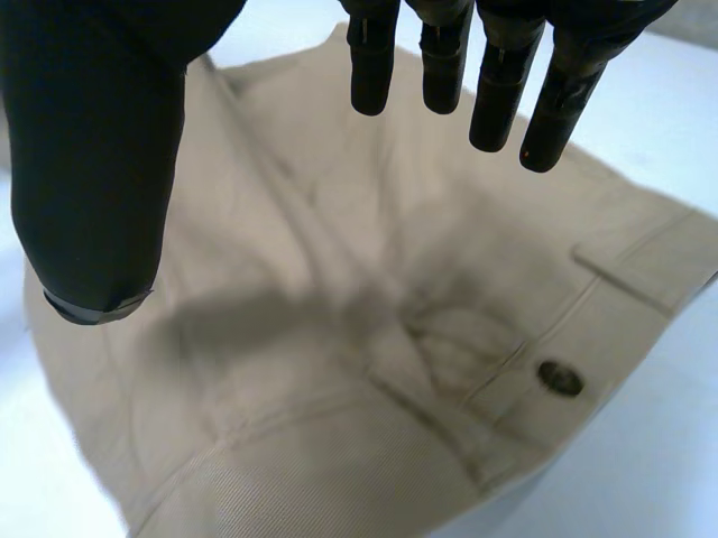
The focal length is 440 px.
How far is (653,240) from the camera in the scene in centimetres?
31.9

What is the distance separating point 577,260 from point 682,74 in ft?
1.296

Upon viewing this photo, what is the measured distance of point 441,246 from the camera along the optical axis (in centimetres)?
31.2

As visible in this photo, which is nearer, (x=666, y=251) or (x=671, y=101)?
(x=666, y=251)

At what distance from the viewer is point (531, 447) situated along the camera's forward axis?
0.216 m

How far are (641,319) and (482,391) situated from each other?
11.4cm

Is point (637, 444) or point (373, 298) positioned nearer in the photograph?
point (637, 444)

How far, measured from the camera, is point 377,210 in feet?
1.107

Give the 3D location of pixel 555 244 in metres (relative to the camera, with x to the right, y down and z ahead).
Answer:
(0.144, -0.015, 0.315)

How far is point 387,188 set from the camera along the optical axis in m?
0.350

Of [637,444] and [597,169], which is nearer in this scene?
[637,444]

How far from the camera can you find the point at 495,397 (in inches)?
9.33

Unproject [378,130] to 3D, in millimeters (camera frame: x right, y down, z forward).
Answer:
(21, -120, 392)

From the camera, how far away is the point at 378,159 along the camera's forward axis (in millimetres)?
370

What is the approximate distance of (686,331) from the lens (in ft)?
0.856

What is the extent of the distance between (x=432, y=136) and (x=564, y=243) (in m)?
0.147

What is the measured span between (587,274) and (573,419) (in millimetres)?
111

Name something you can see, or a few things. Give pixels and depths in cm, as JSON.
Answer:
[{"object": "waistband", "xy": [583, 325], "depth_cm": 26.7}]
